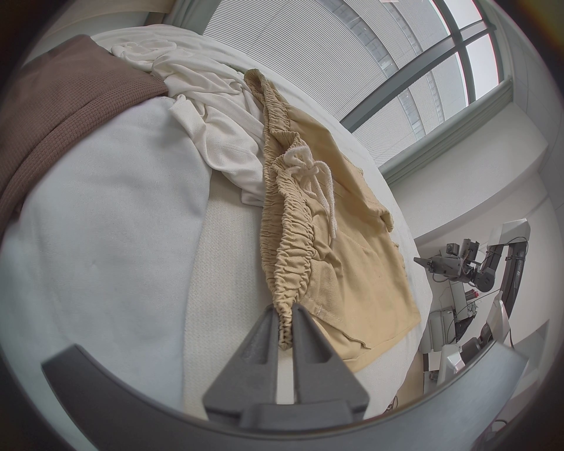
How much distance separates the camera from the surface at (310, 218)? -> 4.5 inches.
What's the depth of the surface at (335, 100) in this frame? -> 39.7 inches.
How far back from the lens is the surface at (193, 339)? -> 2.6 inches.
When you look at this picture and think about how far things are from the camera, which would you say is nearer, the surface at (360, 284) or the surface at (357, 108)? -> The surface at (360, 284).
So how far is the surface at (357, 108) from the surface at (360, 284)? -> 60.5 inches.
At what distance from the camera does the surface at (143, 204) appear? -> 2.8 inches.
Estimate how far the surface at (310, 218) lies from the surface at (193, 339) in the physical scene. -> 4.4 inches.
